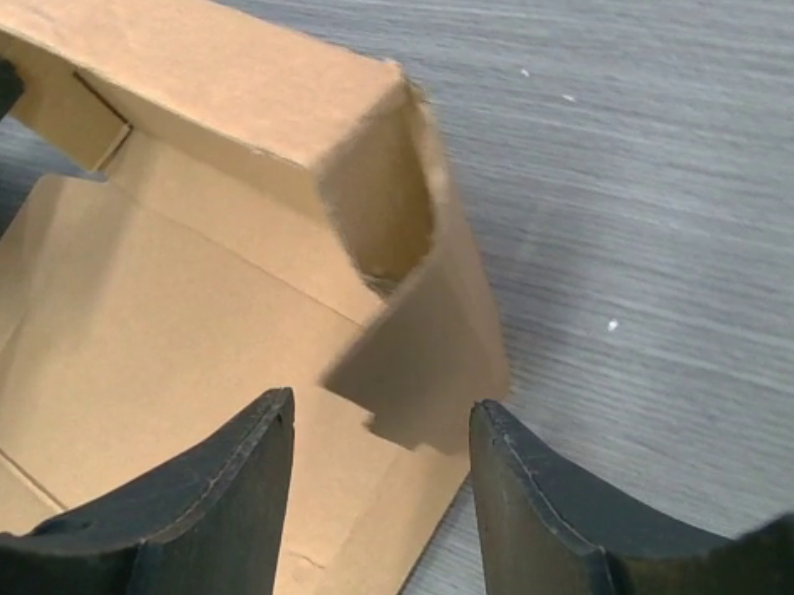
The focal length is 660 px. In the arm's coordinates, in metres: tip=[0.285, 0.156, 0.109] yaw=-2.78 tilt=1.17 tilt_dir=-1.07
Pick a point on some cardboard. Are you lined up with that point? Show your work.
Cardboard: at (272, 235)
Going straight down, the gripper lands at: (450, 441)
Error right in the image ≈ -0.078 m
Error up in the image ≈ 0.090 m
Image right, in the arm's axes = (cos(yaw), sin(yaw)) = (cos(-2.78), sin(-2.78)) = (-0.935, -0.354)
Image up, in the arm's axes = (-sin(yaw), cos(yaw)) = (0.354, -0.935)
Move = error right · image right + error up · image up = -0.078 · (-0.935, -0.354) + 0.090 · (0.354, -0.935) = (0.105, -0.057) m
Target = tip + move = (0.285, 0.156) + (0.105, -0.057) = (0.390, 0.099) m
Length of the move = √(0.105² + (-0.057)²) = 0.119 m
Lined up (within 0.02 m)? 0.119 ≥ 0.02, so no
